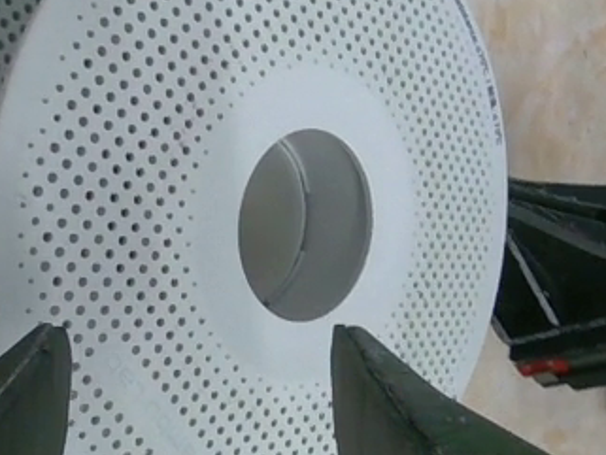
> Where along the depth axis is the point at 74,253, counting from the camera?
17.8 centimeters
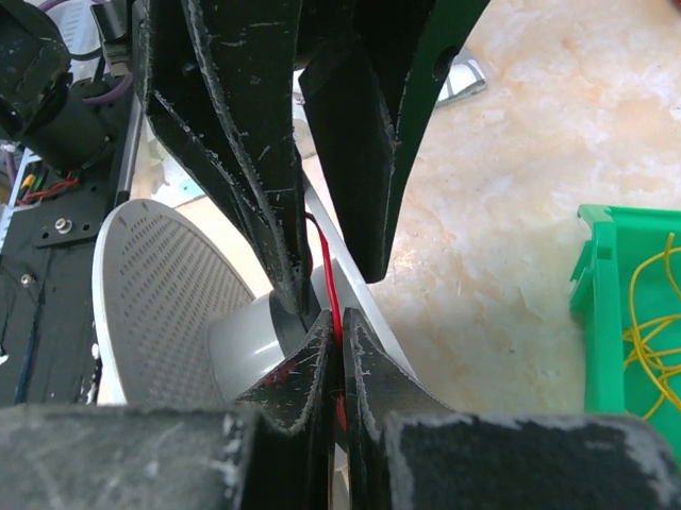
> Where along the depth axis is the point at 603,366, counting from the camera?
19.4 centimeters
